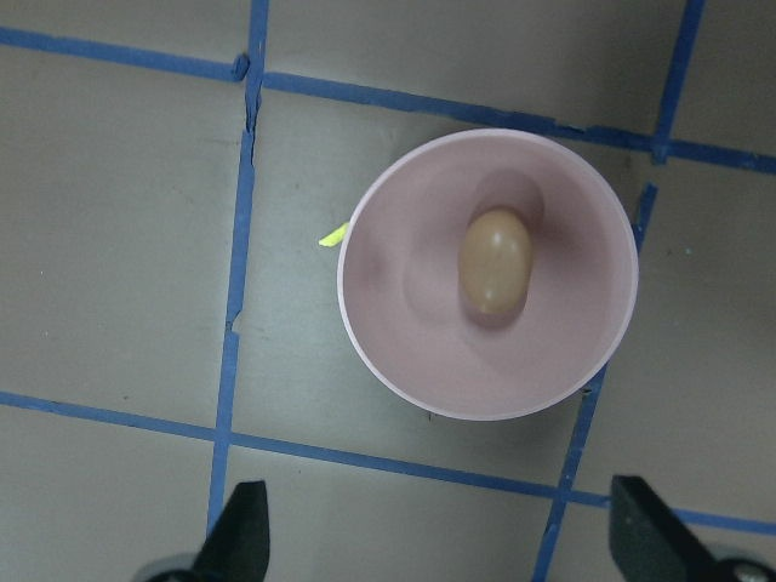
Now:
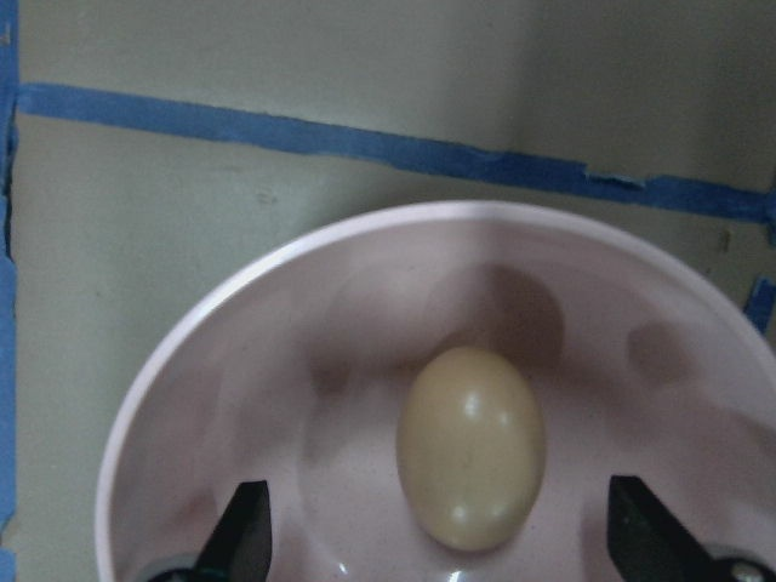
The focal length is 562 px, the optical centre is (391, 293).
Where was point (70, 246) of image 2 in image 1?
[283, 159]
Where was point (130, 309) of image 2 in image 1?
[312, 194]
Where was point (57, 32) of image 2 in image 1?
[286, 46]
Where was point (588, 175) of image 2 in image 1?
[556, 124]
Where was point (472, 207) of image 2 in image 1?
[496, 132]
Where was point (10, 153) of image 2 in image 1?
[257, 109]
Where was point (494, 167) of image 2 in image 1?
[507, 120]
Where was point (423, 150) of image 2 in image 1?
[471, 110]
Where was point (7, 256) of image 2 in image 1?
[251, 164]
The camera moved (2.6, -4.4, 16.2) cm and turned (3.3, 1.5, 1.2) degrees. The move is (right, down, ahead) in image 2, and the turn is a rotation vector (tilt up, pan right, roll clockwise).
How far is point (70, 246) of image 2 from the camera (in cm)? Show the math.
Same point in image 1: (283, 159)
Lens distortion: small
Without the rotation = (283, 159) rotated by (-3.3, -1.5, -1.2) degrees = (267, 195)
Shift in x = 267 - 70 = 197 px
Pixels from centre = 267 - 391 = -124 px
Depth = (focal length * move right - pixels from centre * move ahead) / shift = (562 * 2.6 - (-124) * 16.2) / 197 = (1461.2 - (-2008.8)) / 197 = 3470 / 197 = 17.6 cm
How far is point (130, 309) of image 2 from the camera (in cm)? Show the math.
Same point in image 1: (312, 194)
Lens distortion: small
Without the rotation = (312, 194) rotated by (-3.3, -1.5, -1.2) degrees = (296, 229)
Shift in x = 296 - 130 = 166 px
Pixels from centre = 296 - 391 = -95 px
Depth = (focal length * move right - pixels from centre * move ahead) / shift = (562 * 2.6 - (-95) * 16.2) / 166 = (1461.2 - (-1539)) / 166 = 3000.2 / 166 = 18.1 cm
